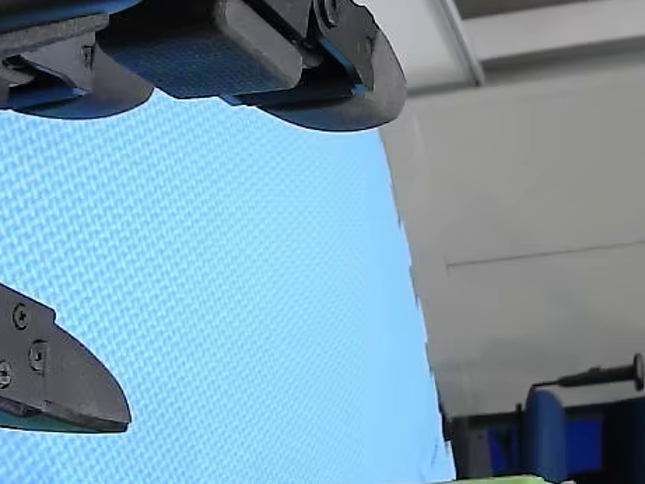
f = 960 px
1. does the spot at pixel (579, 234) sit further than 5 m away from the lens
Nope
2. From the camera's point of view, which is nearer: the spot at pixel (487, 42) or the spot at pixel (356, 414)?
spot at pixel (356, 414)
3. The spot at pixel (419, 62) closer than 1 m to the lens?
Nope
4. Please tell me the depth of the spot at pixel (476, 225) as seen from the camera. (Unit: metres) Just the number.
2.48
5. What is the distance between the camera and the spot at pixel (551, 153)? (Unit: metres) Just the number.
2.38
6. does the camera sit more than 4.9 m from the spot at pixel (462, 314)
Nope
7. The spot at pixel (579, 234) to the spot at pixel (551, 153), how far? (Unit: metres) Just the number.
0.23
